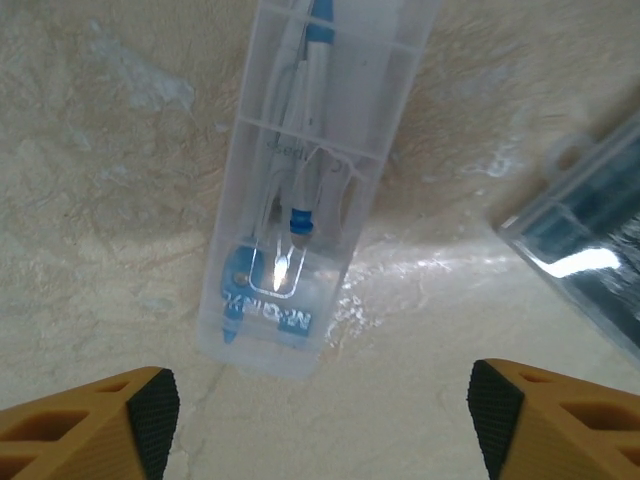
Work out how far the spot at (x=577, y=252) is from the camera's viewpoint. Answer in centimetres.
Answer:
11.5 centimetres
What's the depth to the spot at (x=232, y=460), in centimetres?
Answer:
17.3 centimetres
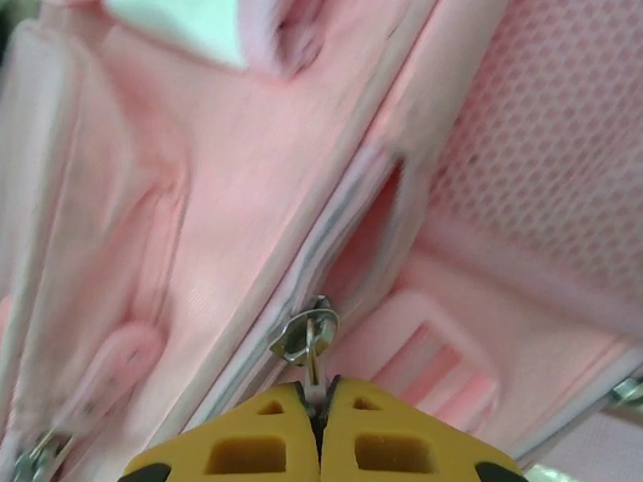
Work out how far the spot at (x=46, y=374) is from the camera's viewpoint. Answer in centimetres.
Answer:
11.1 centimetres
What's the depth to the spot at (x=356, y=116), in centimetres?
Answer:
8.1 centimetres
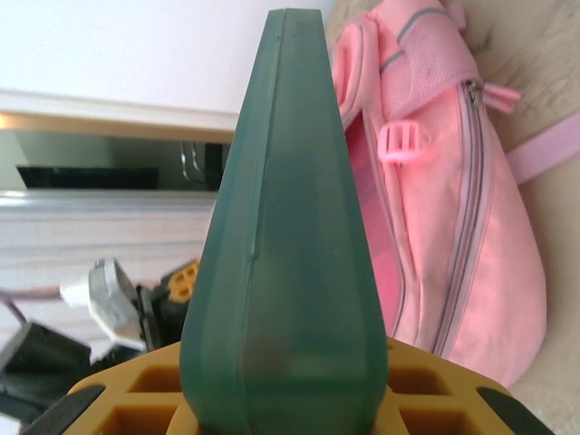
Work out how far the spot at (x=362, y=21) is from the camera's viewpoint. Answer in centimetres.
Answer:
36.8 centimetres
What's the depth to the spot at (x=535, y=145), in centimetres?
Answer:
28.6 centimetres
